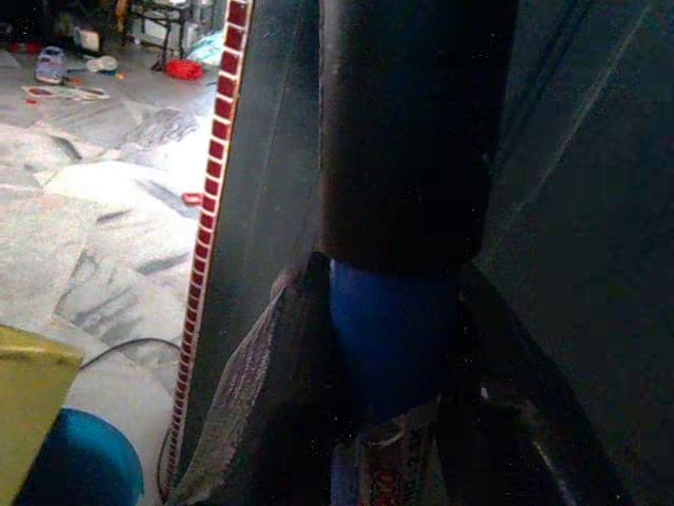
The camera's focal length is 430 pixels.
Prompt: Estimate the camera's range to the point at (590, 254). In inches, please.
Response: 9.8 inches

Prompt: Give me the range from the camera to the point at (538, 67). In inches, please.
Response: 9.5 inches

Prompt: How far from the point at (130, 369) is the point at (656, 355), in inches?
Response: 37.6 inches

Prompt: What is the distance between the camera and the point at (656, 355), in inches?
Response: 9.4 inches

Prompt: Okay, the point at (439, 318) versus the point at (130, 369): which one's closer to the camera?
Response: the point at (439, 318)

